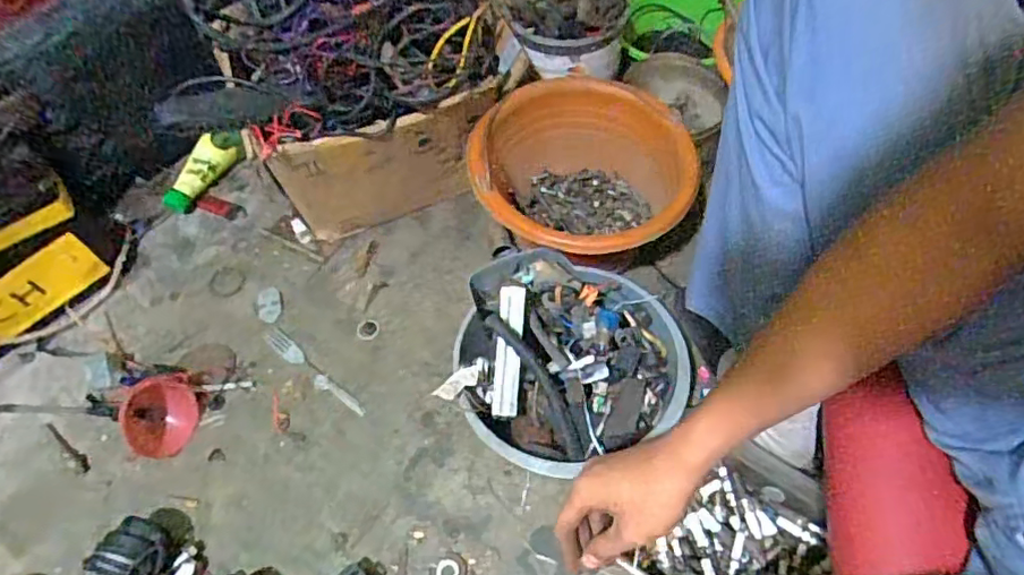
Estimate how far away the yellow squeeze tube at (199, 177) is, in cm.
85.8
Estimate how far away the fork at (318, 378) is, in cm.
74.5
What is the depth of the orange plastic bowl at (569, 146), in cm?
76.2
